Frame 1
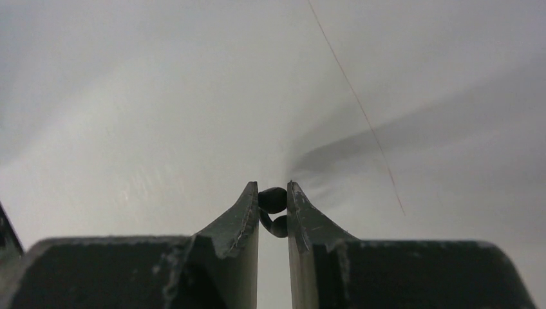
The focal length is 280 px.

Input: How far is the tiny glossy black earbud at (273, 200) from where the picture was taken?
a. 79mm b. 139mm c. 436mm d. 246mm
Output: b
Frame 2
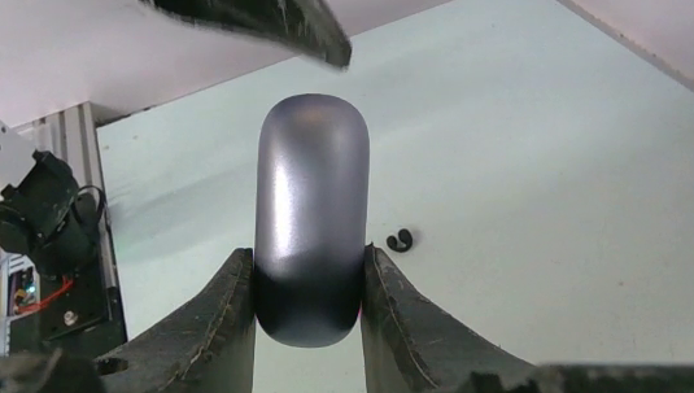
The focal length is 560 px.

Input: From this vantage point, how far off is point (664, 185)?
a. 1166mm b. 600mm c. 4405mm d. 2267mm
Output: b
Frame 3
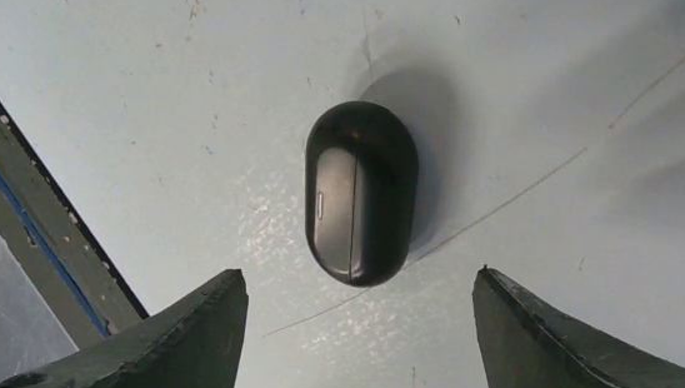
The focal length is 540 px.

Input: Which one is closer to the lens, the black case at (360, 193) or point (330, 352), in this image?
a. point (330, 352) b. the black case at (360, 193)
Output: b
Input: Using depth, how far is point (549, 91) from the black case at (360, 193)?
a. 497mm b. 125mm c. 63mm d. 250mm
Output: c
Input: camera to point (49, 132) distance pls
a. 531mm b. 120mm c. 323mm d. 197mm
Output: c
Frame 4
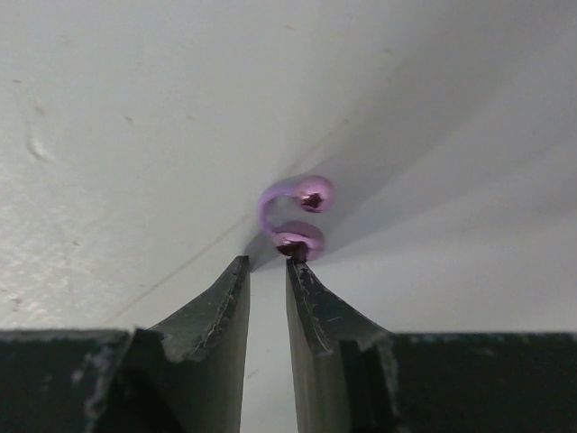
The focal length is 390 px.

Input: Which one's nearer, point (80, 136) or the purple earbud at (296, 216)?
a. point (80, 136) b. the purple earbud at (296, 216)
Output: a
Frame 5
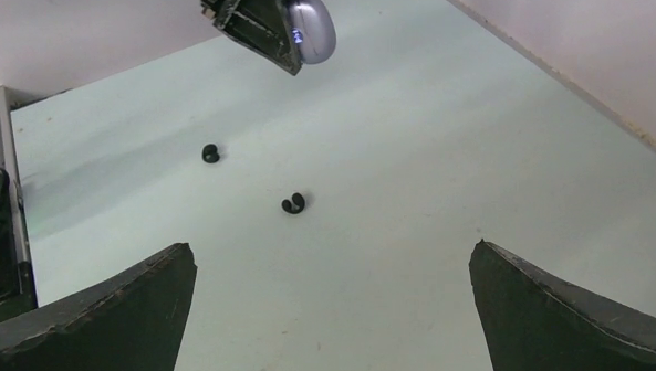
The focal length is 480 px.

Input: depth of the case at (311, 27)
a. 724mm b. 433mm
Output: b
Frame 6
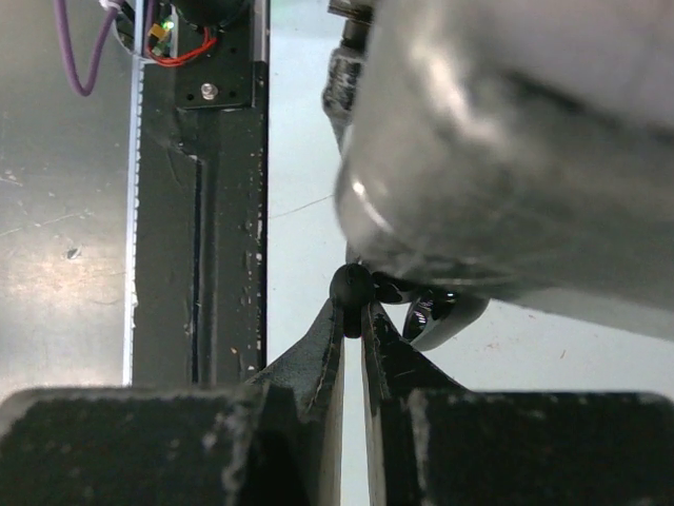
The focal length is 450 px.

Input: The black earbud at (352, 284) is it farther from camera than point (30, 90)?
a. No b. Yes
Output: a
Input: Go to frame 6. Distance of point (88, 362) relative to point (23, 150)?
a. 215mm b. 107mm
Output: a
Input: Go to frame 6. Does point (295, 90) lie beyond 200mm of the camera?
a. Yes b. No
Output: a
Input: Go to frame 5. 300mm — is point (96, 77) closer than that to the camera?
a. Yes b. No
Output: b
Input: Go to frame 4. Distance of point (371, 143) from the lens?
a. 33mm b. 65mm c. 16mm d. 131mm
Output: d
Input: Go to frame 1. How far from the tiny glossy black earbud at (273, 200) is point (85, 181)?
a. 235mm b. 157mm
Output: b
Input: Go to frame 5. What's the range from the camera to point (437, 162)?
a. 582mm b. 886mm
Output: a
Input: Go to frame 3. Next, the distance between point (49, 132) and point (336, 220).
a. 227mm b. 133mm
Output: a
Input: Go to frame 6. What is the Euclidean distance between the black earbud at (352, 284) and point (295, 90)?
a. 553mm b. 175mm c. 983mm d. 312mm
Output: d
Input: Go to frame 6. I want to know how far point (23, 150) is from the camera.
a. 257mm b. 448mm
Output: b
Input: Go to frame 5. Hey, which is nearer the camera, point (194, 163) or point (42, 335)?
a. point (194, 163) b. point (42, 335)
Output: b
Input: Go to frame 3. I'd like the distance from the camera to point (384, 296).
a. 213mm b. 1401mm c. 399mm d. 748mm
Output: a
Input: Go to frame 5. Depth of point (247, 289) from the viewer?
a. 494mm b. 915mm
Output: a
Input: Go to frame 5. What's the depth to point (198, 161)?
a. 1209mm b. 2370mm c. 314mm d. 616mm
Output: d
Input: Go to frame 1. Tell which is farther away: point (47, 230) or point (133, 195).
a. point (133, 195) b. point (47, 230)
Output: b
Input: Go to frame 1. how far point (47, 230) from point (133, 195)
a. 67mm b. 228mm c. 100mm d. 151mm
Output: c
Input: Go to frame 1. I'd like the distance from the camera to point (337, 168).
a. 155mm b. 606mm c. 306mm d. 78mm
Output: a
